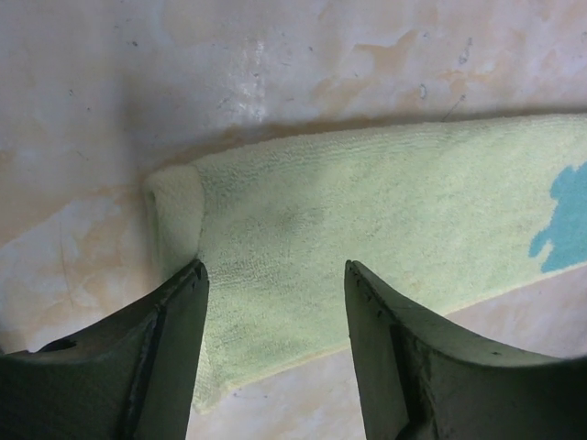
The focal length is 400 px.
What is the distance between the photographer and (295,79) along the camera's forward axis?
0.144m

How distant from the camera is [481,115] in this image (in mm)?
196

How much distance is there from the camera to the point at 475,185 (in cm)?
20.9

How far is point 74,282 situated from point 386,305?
0.364ft

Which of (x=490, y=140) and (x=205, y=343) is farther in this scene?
(x=490, y=140)

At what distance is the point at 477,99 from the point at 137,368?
18.5cm

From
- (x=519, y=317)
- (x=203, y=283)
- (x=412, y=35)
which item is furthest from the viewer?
(x=519, y=317)

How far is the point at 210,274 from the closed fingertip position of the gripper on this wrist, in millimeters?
29

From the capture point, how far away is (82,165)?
124mm

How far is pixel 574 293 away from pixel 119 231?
14.89 inches

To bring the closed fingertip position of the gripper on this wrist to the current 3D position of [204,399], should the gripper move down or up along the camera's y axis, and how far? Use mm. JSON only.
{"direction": "down", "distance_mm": 68}

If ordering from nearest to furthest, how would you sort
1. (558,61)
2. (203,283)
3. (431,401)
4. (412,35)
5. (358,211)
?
1. (431,401)
2. (203,283)
3. (412,35)
4. (358,211)
5. (558,61)

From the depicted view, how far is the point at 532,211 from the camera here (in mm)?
244

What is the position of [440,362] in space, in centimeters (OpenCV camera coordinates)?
(2.4, 2.3, 6.5)

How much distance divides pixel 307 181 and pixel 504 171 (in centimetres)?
12.0

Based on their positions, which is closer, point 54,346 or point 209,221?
point 54,346

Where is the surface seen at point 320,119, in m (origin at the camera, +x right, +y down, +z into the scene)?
(0.010, -0.039, 0.156)

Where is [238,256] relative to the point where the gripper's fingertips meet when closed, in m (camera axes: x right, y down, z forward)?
(-0.016, -0.004, 0.013)

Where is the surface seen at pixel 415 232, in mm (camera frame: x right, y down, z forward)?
(62, 6, 205)

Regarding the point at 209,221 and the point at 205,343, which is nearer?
the point at 209,221

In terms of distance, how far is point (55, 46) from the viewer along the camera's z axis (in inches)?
4.20

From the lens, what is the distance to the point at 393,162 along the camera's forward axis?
0.576 ft

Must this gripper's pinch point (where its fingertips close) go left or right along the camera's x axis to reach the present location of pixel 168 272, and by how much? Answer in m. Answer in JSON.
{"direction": "left", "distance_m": 0.041}

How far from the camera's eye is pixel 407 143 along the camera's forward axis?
173mm

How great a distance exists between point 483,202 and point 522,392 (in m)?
0.190

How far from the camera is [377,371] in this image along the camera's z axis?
0.340ft

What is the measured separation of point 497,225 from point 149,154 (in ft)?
0.650
